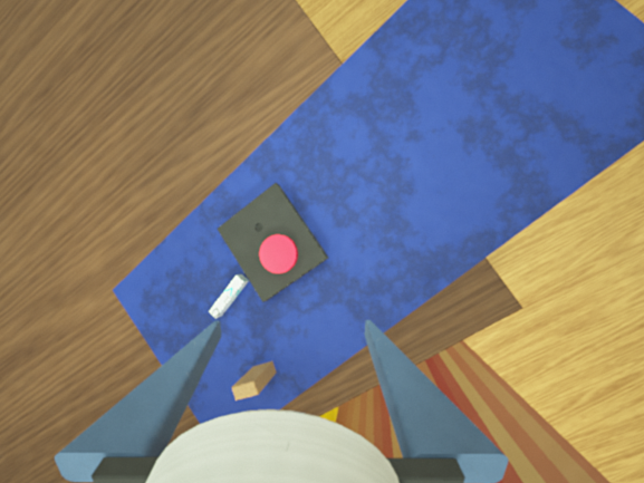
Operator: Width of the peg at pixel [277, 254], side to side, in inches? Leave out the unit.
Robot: 1.5
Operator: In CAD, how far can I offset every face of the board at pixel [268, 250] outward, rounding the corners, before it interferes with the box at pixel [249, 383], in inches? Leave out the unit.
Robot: 2.6
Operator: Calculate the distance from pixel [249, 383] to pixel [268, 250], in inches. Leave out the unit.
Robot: 5.0
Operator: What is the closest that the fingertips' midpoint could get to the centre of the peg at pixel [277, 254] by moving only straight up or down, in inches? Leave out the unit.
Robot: 2.6
